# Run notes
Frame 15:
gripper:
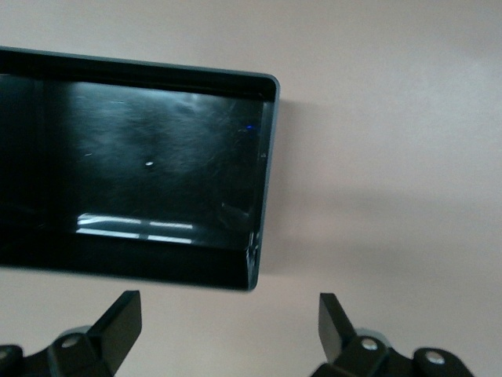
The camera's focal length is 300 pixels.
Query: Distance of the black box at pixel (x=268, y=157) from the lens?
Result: It's roughly 0.335 m from the lens.
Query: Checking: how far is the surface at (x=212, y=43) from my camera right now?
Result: Roughly 0.388 m.
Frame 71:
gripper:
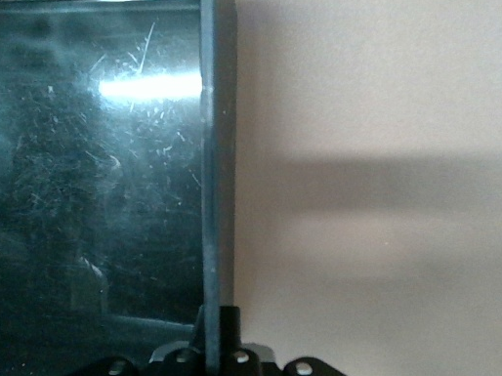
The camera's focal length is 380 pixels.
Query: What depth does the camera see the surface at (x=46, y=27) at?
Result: Approximately 0.196 m.
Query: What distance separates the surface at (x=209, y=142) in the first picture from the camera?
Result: Depth: 0.413 m.
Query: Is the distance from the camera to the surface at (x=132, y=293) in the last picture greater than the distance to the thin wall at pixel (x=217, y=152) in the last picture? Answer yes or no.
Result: Yes
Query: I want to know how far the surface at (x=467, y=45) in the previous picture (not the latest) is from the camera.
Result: It's about 0.386 m away.
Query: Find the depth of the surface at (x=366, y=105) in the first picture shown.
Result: I'd estimate 0.402 m.
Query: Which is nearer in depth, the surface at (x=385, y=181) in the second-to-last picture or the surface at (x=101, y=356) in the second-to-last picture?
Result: It's the surface at (x=101, y=356) in the second-to-last picture.
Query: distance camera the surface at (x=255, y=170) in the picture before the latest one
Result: Its depth is about 0.420 m.
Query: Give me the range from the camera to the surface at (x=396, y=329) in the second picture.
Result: 0.215 m from the camera.
